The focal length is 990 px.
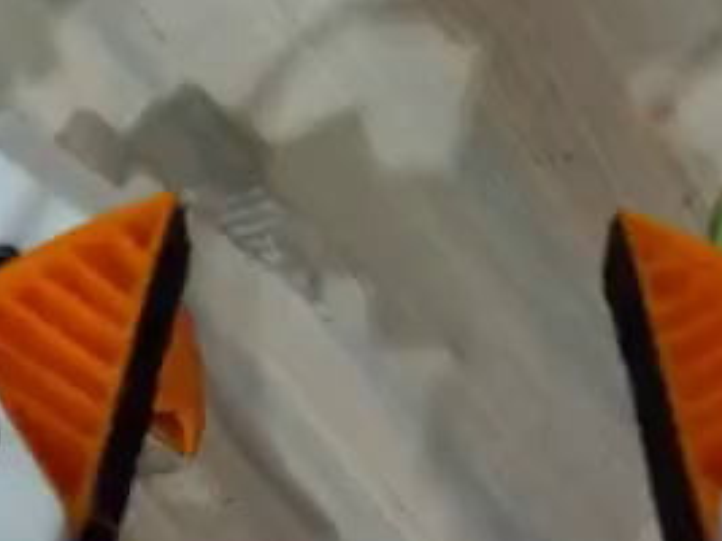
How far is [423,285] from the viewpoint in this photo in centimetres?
41.8

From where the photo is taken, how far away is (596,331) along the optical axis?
416 millimetres

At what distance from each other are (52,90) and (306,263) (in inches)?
5.07

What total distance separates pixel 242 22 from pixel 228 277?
108 millimetres

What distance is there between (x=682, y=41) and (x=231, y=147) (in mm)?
186

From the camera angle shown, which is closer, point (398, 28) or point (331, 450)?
point (398, 28)

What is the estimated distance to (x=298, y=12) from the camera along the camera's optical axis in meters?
0.391

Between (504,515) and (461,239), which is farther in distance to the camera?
(504,515)

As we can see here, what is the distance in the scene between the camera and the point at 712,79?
1.256ft

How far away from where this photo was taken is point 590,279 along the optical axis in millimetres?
410

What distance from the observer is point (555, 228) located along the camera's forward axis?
1.331ft

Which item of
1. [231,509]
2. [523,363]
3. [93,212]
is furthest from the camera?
[231,509]

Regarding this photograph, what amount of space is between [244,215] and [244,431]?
0.098 meters

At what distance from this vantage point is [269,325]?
0.430m

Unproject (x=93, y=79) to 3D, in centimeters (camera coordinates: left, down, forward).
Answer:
(11.1, -8.0, 40.7)

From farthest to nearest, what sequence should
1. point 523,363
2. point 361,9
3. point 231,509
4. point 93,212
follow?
point 231,509 → point 523,363 → point 361,9 → point 93,212

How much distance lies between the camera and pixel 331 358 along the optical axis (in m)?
0.431

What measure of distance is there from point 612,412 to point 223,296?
173mm

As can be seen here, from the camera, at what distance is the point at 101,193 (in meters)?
0.259

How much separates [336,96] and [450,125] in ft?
0.157

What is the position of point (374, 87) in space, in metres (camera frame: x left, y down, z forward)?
(-0.005, -0.074, 0.397)

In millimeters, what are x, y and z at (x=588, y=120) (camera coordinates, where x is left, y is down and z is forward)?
(-91, -60, 392)

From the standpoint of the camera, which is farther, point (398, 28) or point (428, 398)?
point (428, 398)
